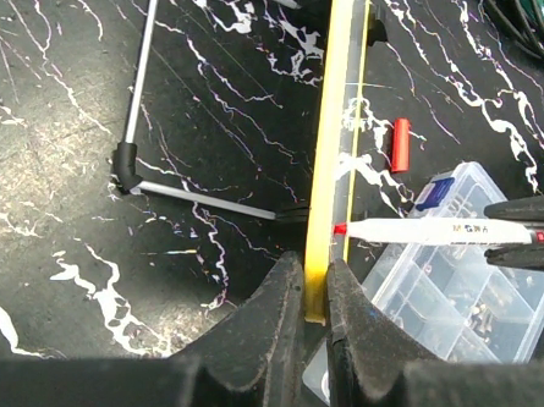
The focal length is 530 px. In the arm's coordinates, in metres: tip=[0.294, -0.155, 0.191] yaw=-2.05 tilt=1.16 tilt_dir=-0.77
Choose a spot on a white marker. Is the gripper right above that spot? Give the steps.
White marker: at (423, 231)
Where the gripper would land: (145, 283)
Offset right in the picture ≈ 0.047 m
Offset up in the picture ≈ 0.013 m
Picture right, in the arm's axes = (cos(yaw), sin(yaw)) = (cos(-2.05), sin(-2.05)) = (-0.461, -0.887)
Picture up, in the arm's axes = (-sin(yaw), cos(yaw)) = (0.887, -0.461)
Move = offset right × picture right + offset up × picture up = 0.047 × (-0.461, -0.887) + 0.013 × (0.887, -0.461) = (-0.010, -0.048) m
Target = tip + move = (0.294, -0.155) + (-0.010, -0.048) = (0.284, -0.203) m
Distance to move = √((-0.010)² + (-0.048)²) = 0.049 m
Lined up (within 0.02 m)? 0.049 ≥ 0.02, so no
